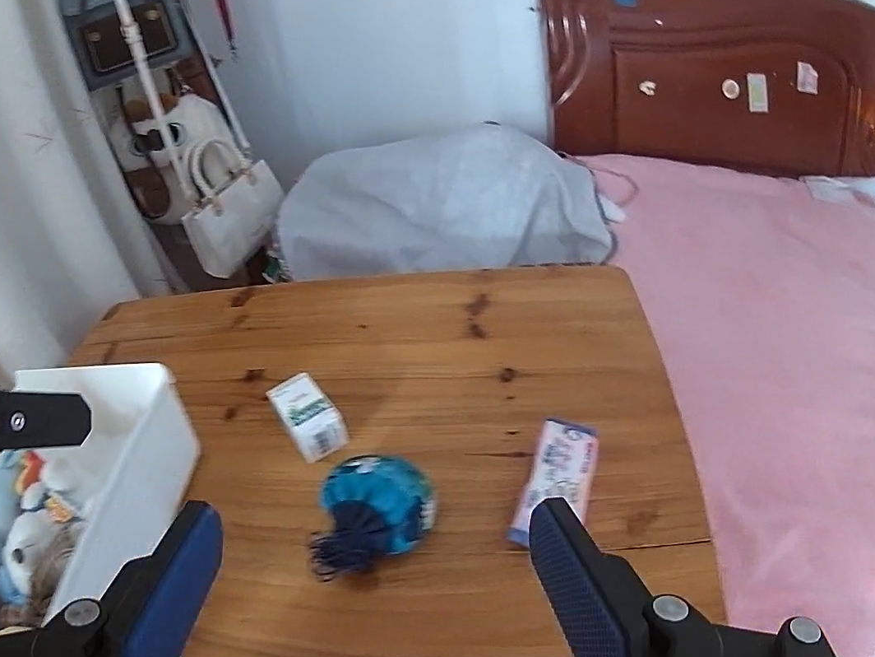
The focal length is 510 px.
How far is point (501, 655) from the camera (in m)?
0.245
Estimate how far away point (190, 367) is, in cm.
49.0
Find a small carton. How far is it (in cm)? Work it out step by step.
Location: (308, 413)
Edges: (288, 379), (331, 453)
Size in the image = √((331 - 288)² + (453 - 379)²) = 86 px
Real size ≈ 6.8 cm
Depth = focal length · real size / size in the image = 510 · 6.8 / 86 = 40.3 cm
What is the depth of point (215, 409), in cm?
43.8
